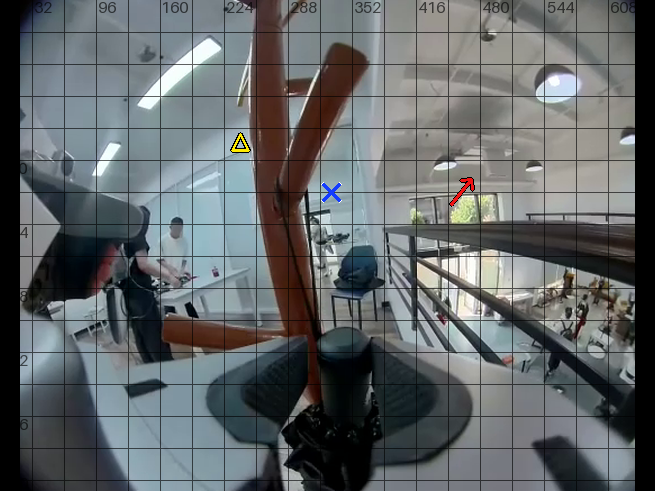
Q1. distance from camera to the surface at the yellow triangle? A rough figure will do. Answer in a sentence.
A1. The camera depth at the surface at the yellow triangle is 2.2 m.

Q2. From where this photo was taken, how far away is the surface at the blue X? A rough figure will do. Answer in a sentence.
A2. The distance from the camera to the surface at the blue X is 2.5 m.

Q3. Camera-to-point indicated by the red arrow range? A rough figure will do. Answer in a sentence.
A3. The camera's distance to the point indicated by the red arrow comes out to 4.0 m.

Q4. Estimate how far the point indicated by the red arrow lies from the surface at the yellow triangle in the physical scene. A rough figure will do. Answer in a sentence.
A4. A straight line from the surface at the yellow triangle to the point indicated by the red arrow would be 6.0 m long.

